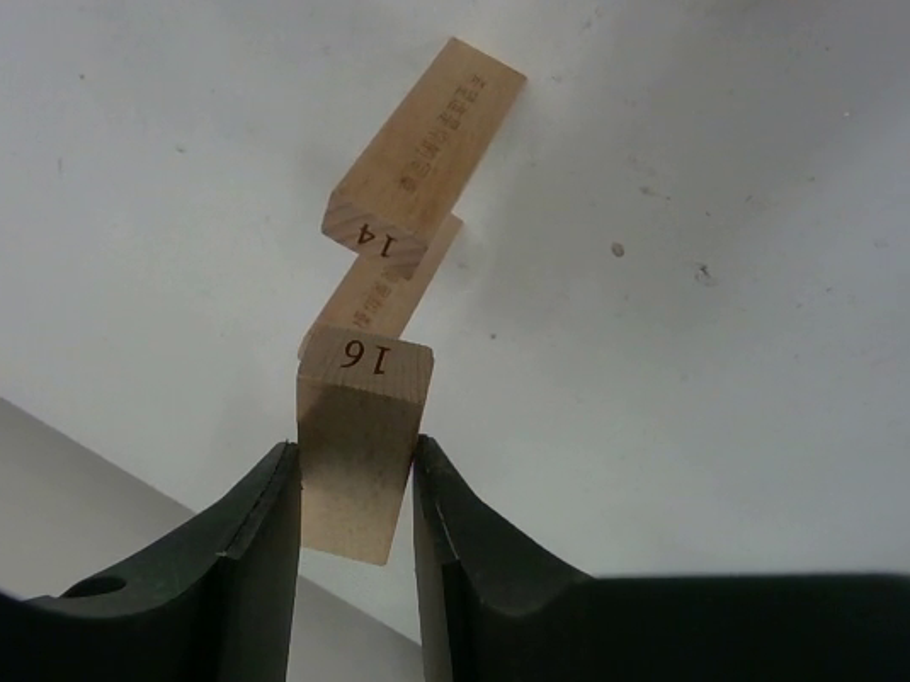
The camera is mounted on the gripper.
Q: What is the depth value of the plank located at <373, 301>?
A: Around 20.7 cm
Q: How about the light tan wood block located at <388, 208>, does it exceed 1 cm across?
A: Yes
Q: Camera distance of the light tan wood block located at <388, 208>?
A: Around 14.8 cm
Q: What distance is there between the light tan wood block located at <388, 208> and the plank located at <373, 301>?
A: Around 6.0 cm
